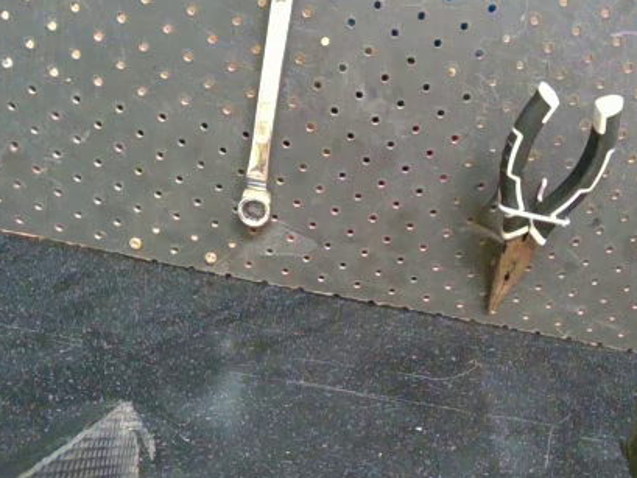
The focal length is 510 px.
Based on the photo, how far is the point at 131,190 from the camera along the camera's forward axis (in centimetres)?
35.3

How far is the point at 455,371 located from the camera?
0.33 meters

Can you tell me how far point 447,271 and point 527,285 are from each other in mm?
60

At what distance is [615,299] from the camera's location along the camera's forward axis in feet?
1.16

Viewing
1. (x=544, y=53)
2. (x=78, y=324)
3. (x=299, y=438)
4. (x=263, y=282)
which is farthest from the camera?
(x=263, y=282)

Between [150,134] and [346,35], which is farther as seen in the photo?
[150,134]

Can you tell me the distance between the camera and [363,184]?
0.34 metres

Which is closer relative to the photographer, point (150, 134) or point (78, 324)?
point (78, 324)

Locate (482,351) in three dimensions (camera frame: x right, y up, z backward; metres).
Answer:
(0.116, -0.079, -0.347)

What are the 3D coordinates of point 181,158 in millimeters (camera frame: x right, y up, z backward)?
(-88, 53, -339)

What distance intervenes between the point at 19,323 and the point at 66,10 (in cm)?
18.3

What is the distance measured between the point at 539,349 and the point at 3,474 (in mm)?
355

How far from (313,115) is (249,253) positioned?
0.356 ft

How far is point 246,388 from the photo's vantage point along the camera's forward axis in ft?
0.95

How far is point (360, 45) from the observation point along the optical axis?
29.9 cm

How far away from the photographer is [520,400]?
0.31 metres

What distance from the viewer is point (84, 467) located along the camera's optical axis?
0.290 feet

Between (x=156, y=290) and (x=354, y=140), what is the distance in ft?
0.54

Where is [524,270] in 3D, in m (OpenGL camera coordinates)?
(0.147, -0.022, -0.346)

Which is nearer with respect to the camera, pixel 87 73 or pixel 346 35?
pixel 346 35

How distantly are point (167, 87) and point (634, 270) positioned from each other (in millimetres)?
340

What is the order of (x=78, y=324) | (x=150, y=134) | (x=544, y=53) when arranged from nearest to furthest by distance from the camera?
(x=544, y=53), (x=78, y=324), (x=150, y=134)

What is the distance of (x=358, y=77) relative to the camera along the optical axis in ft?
1.00
